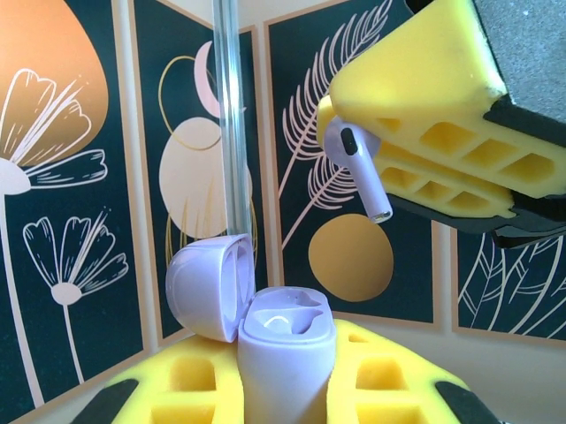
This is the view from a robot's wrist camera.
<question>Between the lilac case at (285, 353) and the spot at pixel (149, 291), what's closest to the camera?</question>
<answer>The lilac case at (285, 353)</answer>
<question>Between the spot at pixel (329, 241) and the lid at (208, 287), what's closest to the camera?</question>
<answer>The lid at (208, 287)</answer>
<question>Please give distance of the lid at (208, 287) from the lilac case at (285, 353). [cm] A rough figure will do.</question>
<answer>Approx. 2 centimetres</answer>
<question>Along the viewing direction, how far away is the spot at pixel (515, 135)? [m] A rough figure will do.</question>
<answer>Approx. 0.08 metres</answer>
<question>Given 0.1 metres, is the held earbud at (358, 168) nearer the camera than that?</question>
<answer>Yes</answer>
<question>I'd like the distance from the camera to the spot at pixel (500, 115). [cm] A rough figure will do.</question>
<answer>Approx. 7 centimetres</answer>
